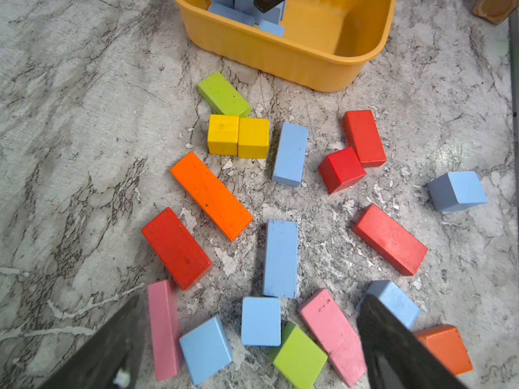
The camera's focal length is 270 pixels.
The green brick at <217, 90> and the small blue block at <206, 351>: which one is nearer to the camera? The small blue block.
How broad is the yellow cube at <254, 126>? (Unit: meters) 0.029m.
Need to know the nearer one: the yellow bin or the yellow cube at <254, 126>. The yellow cube.
